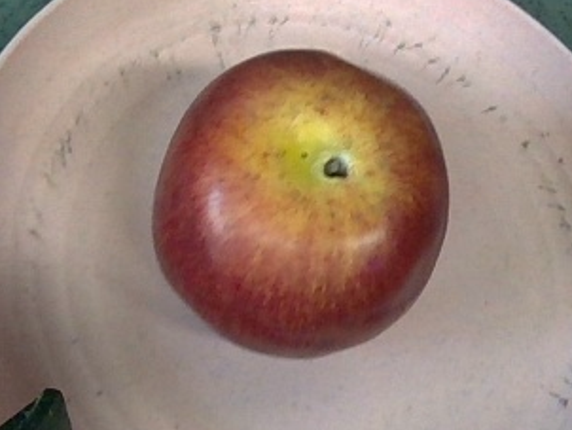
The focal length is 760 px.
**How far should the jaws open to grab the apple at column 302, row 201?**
7.2 centimeters

